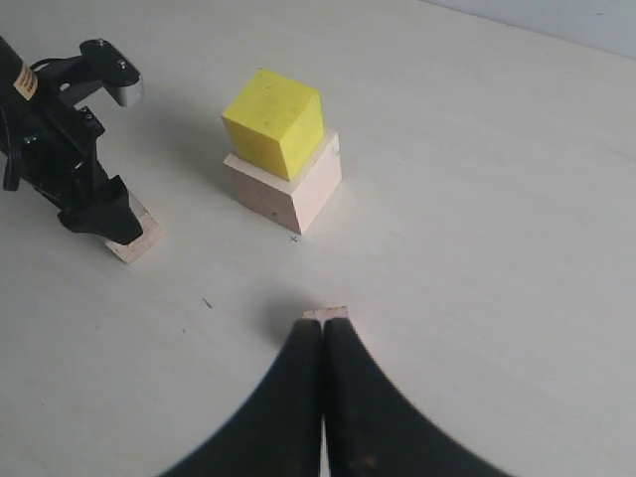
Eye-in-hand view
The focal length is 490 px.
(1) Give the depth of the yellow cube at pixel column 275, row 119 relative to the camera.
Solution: 39.6 cm
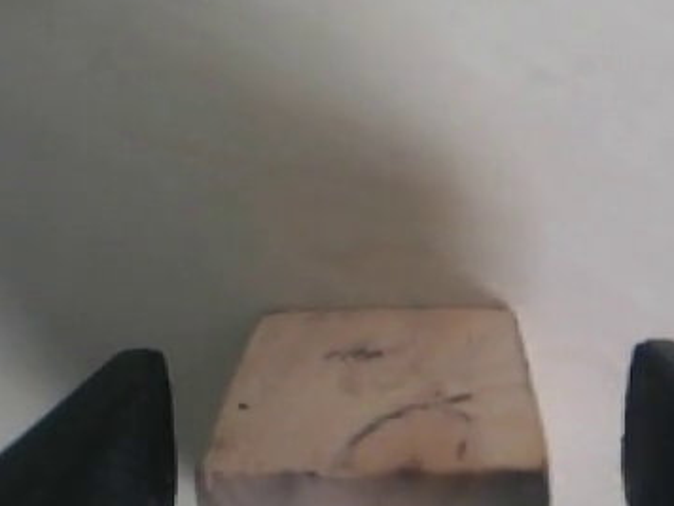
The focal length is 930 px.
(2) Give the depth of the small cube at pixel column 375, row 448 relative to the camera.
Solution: 10.9 cm
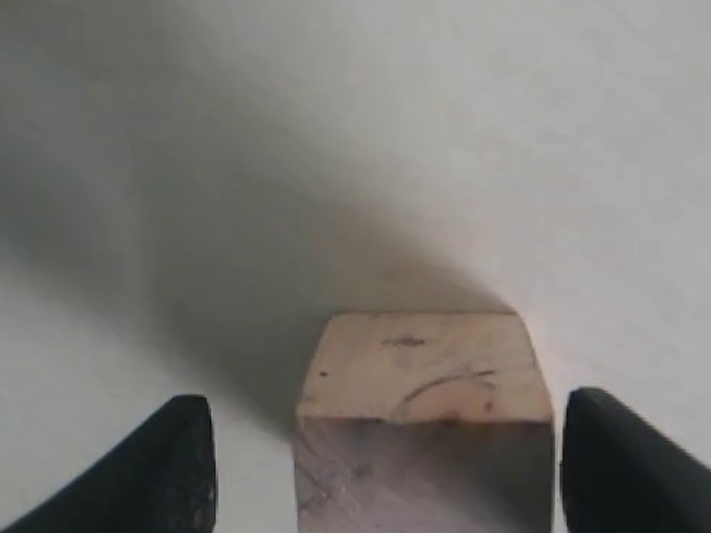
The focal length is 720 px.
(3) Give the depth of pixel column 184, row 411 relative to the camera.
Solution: 10.9 cm
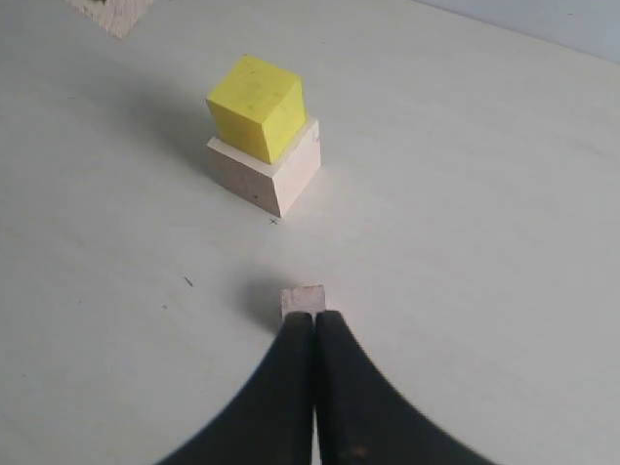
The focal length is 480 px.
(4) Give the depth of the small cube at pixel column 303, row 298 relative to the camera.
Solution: 42.7 cm
